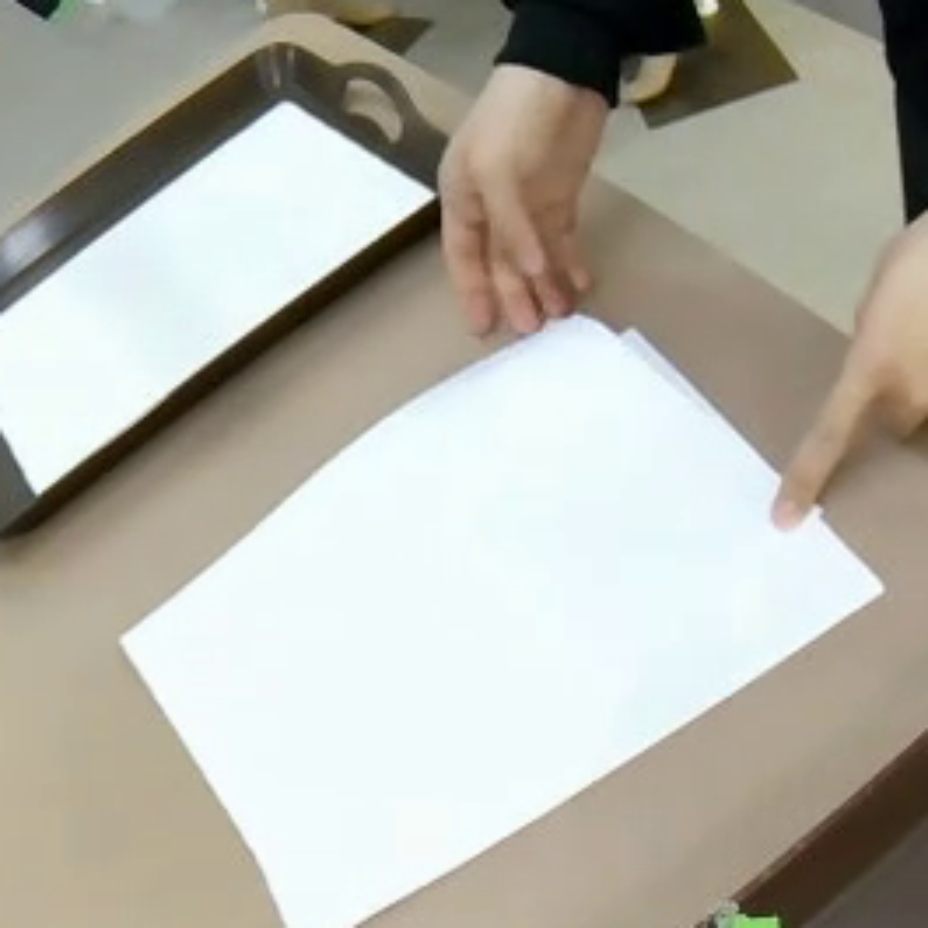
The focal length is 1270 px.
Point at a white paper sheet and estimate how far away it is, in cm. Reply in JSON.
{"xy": [537, 572], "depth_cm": 58.8}
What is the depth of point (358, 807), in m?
0.557
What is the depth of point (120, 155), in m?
0.900
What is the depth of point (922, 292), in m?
0.465
